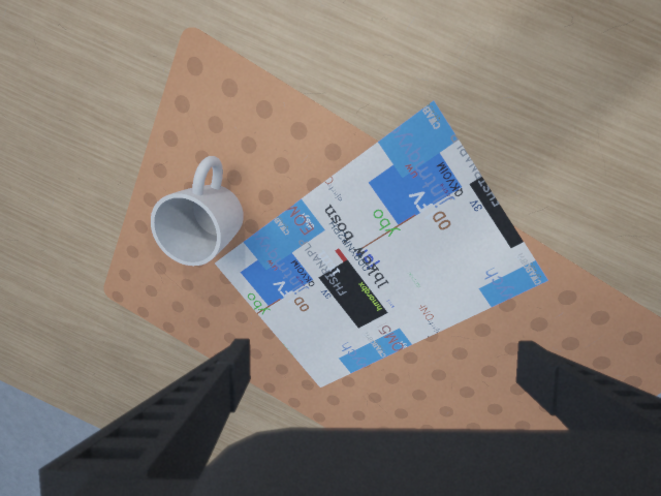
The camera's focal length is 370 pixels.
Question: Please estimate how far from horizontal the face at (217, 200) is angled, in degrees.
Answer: 86

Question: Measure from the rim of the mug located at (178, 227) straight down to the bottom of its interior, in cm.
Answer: 6.2

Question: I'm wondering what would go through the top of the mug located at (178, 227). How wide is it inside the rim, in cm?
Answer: 6.6

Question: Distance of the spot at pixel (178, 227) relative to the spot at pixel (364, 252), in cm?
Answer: 20.1

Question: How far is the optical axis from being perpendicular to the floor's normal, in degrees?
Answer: 65

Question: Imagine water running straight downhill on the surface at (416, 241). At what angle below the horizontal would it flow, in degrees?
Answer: 0

